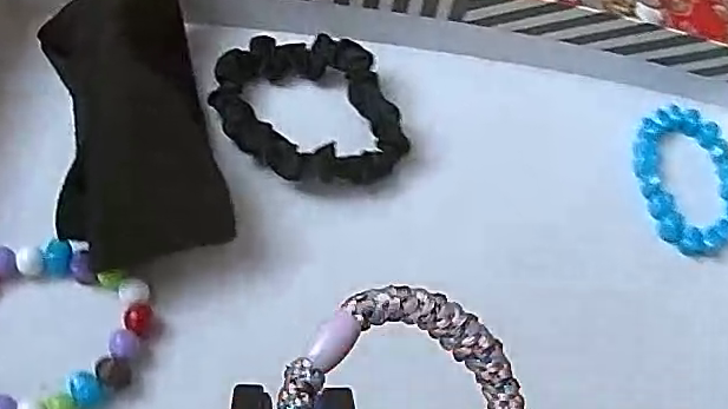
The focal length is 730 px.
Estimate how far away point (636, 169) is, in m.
0.26
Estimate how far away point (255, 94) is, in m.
0.26
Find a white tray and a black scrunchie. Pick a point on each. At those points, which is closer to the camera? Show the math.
White tray: pixel (684, 391), depth ≈ 22.3 cm
Black scrunchie: pixel (271, 61), depth ≈ 25.8 cm
Depths: 22.3 < 25.8
Answer: white tray
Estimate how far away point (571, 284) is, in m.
0.24
